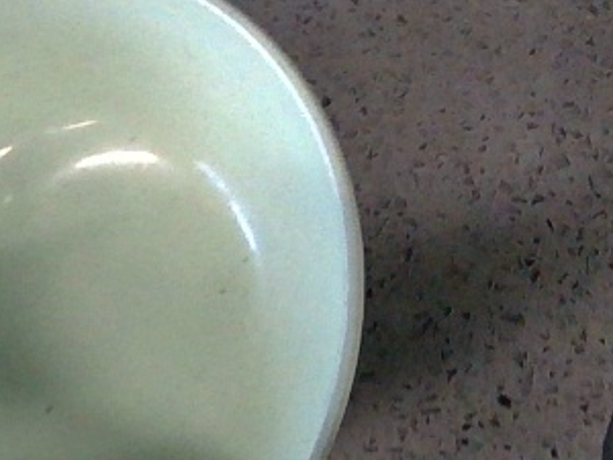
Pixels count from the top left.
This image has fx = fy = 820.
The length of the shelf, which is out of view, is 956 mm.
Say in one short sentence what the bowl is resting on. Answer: The bowl is on a speckled countertop.
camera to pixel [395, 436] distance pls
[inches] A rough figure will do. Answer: It's 7in away.
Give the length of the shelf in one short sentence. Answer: The shelf is 956 mm long.
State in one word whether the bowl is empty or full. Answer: Empty
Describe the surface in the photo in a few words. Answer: Greyish-brown surface with dark speckles
